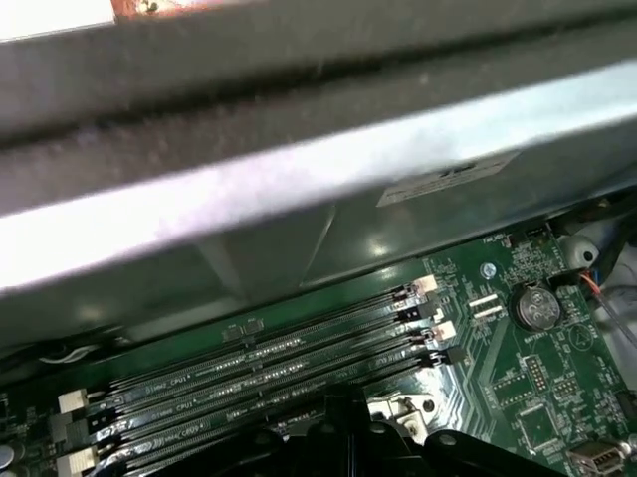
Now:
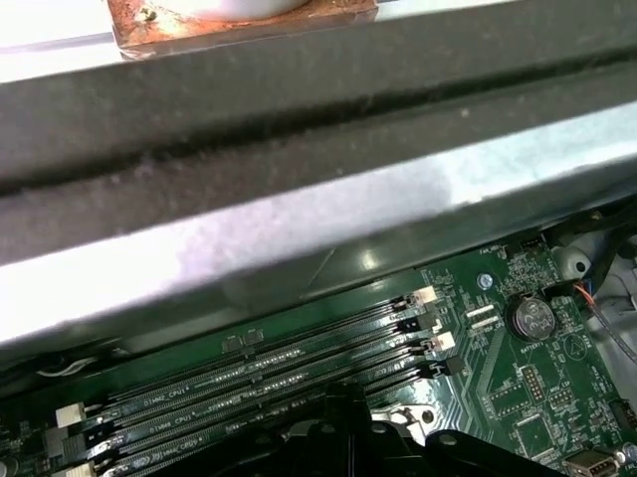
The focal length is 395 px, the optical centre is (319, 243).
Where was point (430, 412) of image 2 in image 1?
[431, 402]
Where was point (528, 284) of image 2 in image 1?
[532, 273]
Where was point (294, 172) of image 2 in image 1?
[242, 140]
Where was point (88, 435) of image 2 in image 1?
[91, 421]
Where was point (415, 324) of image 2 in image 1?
[416, 313]
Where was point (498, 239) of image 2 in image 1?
[502, 228]
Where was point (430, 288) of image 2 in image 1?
[431, 277]
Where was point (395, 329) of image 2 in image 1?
[396, 318]
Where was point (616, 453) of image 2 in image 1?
[621, 444]
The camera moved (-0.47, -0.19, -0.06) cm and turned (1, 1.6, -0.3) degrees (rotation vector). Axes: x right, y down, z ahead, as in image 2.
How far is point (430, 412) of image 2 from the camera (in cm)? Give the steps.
In image 1: (431, 402)
Lens distortion: small
Without the rotation = (431, 402) rotated by (-1, -1.6, 0.3) degrees = (419, 409)
Disparity in x = 419 - 430 = -11 px
Pixels from centre = 419 - 319 = 100 px
Depth = (focal length * move right - pixels from centre * move ahead) / disparity = (395 * (-0.47) - 100 * (-0.06)) / (-11) = (-185.65 - (-6)) / (-11) = -179.65 / (-11) = 16.3 cm
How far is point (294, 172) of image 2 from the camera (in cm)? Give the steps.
In image 1: (242, 140)
Lens distortion: small
Without the rotation = (242, 140) rotated by (-1, -1.6, 0.3) degrees = (231, 146)
Disparity in x = 231 - 294 = -63 px
Pixels from centre = 231 - 319 = -88 px
Depth = (focal length * move right - pixels from centre * move ahead) / disparity = (395 * (-0.47) - (-88) * (-0.06)) / (-63) = (-185.65 - 5.28) / (-63) = -190.93 / (-63) = 3.0 cm
